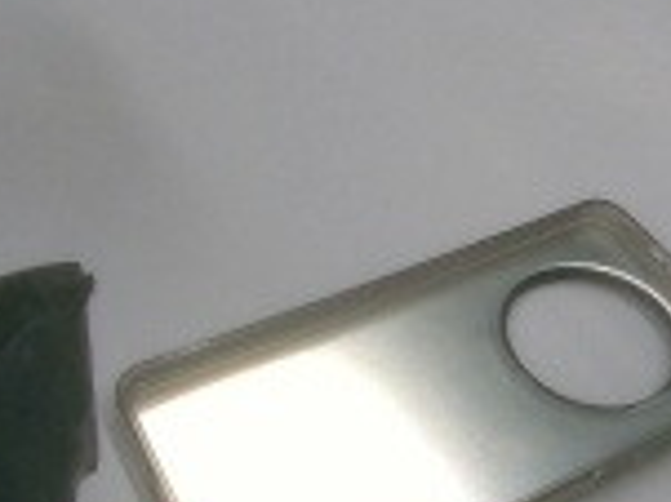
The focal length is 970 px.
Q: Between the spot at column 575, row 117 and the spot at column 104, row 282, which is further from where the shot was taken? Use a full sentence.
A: Of the spot at column 104, row 282 and the spot at column 575, row 117, the one with the larger depth is the spot at column 575, row 117.
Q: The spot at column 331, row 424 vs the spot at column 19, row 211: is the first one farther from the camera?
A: no
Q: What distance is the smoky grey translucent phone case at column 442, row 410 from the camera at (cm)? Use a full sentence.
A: The image puts the smoky grey translucent phone case at column 442, row 410 at a depth of 25.3 cm.
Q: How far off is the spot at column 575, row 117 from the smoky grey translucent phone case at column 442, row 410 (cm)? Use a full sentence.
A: The distance of the smoky grey translucent phone case at column 442, row 410 from the spot at column 575, row 117 is about 15.1 cm.
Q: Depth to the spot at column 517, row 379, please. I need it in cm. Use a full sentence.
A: Along the camera's viewing axis, the spot at column 517, row 379 is 26.3 cm out.
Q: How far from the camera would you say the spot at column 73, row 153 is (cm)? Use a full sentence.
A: Relative to the camera, the spot at column 73, row 153 sits at a depth of 31.2 cm.
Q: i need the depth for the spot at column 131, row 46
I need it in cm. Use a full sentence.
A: The distance from the camera to the spot at column 131, row 46 comes out to 35.8 cm.
